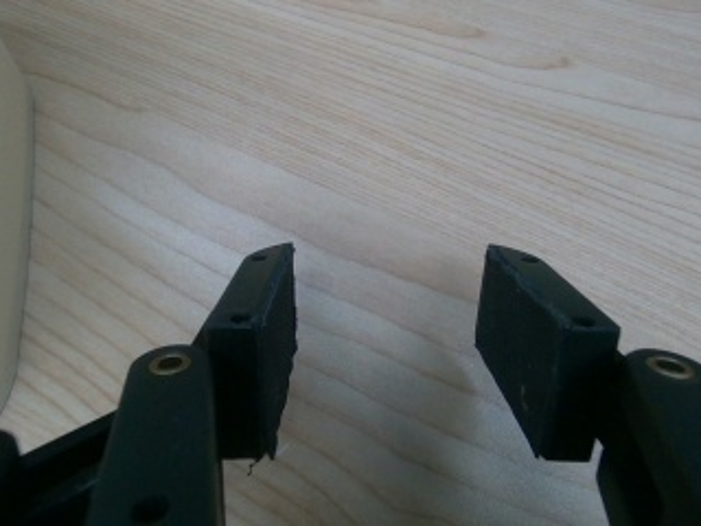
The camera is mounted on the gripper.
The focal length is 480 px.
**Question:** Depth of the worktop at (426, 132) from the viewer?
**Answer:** approximately 15.6 centimeters

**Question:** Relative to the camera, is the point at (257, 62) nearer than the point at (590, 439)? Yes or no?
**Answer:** no

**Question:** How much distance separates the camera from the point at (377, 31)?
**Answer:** approximately 18.0 centimeters

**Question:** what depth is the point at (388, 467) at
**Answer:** approximately 10.6 centimeters

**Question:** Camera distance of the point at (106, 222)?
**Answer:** approximately 13.5 centimeters

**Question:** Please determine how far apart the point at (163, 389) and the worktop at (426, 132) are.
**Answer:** approximately 12.2 centimeters

